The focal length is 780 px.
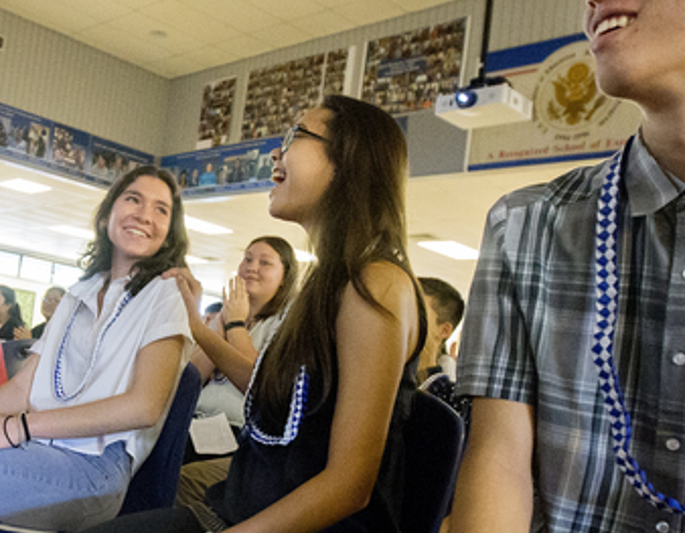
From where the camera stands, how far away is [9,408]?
2.03 metres

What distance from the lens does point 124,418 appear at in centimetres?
168

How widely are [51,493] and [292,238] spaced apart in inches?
350

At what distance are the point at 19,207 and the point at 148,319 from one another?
34.0 feet

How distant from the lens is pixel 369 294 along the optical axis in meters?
1.33

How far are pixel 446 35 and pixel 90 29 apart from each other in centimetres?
368

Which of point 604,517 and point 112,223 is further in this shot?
point 112,223

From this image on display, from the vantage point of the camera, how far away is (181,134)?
28.8ft

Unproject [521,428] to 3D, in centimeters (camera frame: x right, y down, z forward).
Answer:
(21, 19, 94)

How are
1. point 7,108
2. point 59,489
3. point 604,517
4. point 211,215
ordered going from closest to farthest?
point 604,517 → point 59,489 → point 7,108 → point 211,215

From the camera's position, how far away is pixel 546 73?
19.8 ft

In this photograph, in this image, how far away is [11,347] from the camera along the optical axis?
123 inches

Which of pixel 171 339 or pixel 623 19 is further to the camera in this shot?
pixel 171 339

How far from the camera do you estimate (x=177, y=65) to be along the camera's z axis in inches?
340

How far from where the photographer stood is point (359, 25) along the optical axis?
23.7ft

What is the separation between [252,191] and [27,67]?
2.62m

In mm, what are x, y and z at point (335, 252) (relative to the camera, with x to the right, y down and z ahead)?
(-15, -25, 1478)

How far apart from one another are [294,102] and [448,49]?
164 centimetres

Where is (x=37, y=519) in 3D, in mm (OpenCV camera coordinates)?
(-631, 524, 1551)

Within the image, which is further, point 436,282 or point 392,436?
point 436,282

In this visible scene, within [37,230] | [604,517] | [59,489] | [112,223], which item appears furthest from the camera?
[37,230]

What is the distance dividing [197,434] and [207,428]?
43 mm

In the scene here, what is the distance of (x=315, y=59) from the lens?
7472 mm
